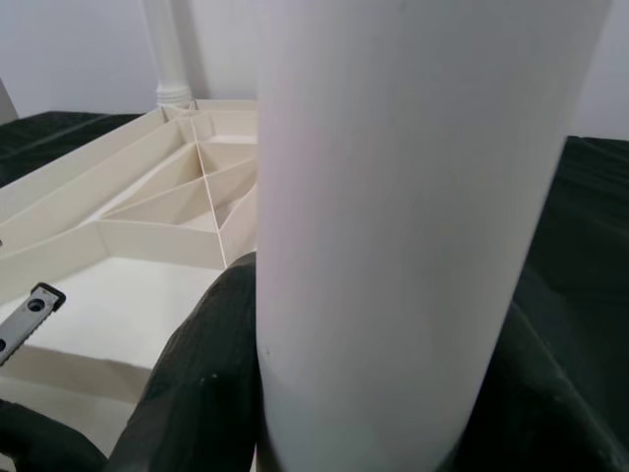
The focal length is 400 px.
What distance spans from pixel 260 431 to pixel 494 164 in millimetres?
53

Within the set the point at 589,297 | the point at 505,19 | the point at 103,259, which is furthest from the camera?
the point at 103,259

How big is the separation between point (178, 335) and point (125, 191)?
0.390 metres

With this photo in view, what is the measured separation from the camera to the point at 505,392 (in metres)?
0.056

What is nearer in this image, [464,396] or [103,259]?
[464,396]

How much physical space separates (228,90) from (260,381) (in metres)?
0.558

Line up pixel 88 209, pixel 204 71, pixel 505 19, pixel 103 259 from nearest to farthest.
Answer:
pixel 505 19, pixel 103 259, pixel 88 209, pixel 204 71

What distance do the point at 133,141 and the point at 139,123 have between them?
0.033 metres

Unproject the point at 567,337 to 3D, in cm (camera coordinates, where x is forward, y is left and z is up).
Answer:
(20.5, -13.3, -5.6)

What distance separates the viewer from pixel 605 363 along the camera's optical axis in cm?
19.0

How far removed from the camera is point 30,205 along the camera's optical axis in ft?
1.202

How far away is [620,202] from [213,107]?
50.1 cm

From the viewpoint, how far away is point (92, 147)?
1.428 feet

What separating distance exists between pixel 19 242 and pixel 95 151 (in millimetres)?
159

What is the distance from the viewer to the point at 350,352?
0.173 ft

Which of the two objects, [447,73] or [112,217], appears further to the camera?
[112,217]

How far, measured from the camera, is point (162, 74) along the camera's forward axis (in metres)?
0.547

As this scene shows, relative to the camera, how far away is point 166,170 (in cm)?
41.9

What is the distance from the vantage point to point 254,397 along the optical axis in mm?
60

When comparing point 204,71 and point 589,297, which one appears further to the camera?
point 204,71

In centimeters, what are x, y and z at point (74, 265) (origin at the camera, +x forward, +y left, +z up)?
(29.6, 18.1, -2.5)

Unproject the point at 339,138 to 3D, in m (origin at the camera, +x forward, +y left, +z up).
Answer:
(0.052, -0.003, 0.012)

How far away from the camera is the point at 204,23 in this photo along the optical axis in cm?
52.4
